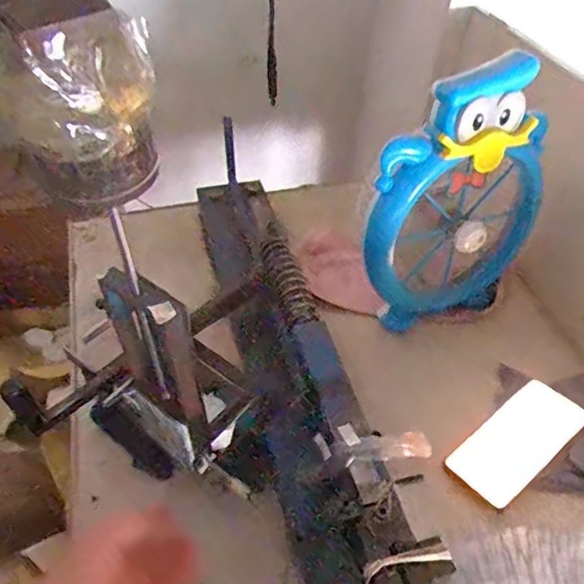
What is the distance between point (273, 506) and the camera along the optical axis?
18.24 inches

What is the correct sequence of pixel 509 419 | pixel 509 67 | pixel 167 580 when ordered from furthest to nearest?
pixel 509 419, pixel 509 67, pixel 167 580

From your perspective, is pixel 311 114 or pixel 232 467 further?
pixel 311 114

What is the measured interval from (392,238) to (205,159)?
755 mm

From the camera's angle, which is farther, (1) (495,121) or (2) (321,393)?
(1) (495,121)

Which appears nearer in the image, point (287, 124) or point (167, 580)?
point (167, 580)

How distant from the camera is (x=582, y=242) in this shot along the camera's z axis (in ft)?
2.12

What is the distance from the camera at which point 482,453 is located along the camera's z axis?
0.56 m

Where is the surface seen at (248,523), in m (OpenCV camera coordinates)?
(-0.038, 0.202, 0.460)

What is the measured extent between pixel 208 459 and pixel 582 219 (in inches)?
20.24

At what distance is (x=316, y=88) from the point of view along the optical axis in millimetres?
1085

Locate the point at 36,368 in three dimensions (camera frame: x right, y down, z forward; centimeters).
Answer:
(-26.3, 7.9, 56.6)

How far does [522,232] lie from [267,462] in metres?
0.43

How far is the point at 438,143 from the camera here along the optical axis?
547 mm

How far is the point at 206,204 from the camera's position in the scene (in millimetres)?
871

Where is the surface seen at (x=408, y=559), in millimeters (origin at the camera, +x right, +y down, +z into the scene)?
(74, 171, 332)

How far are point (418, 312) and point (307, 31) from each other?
21.70 inches

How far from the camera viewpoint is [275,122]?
3.554 ft

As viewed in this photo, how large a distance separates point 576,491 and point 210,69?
0.95 m

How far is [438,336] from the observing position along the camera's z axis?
0.72 m

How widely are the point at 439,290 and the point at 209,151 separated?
741 millimetres

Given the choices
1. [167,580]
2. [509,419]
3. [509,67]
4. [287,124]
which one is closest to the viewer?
[167,580]

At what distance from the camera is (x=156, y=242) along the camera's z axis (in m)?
0.91
